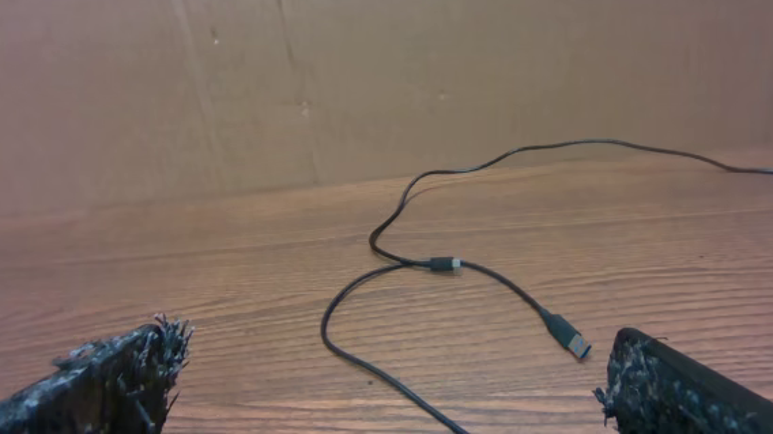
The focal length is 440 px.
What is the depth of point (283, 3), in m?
0.560
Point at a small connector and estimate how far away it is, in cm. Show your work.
Pixel: (565, 332)
Opposite edges: (543, 311), (585, 354)
Apparent size = sqrt((585 - 543)^2 + (354 - 311)^2) = 60 px
True size ≈ 4.5 cm
Distance from the camera = focal length * true size / apparent size = 440 * 4.5 / 60 = 33.0 cm
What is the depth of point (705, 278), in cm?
36.6
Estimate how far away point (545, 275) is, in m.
0.398
